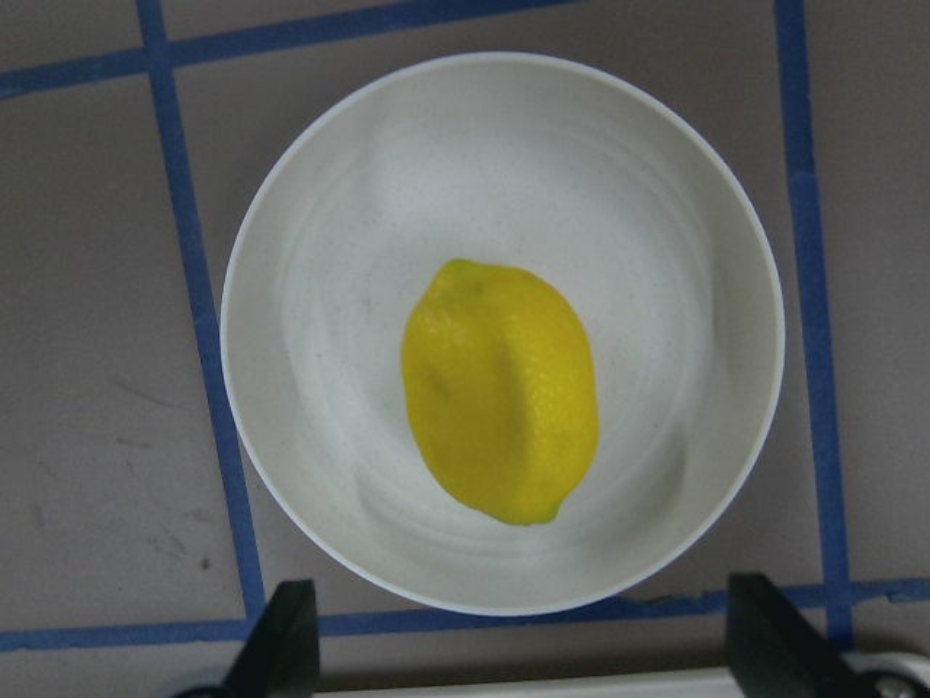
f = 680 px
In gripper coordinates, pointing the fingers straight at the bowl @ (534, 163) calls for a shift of 1.2 cm to the right and 11.5 cm up.
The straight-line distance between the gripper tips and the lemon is 7.1 cm.
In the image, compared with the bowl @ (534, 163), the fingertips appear lower.
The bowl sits 24.9 cm from the camera.
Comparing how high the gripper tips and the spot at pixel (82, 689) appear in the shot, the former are higher.
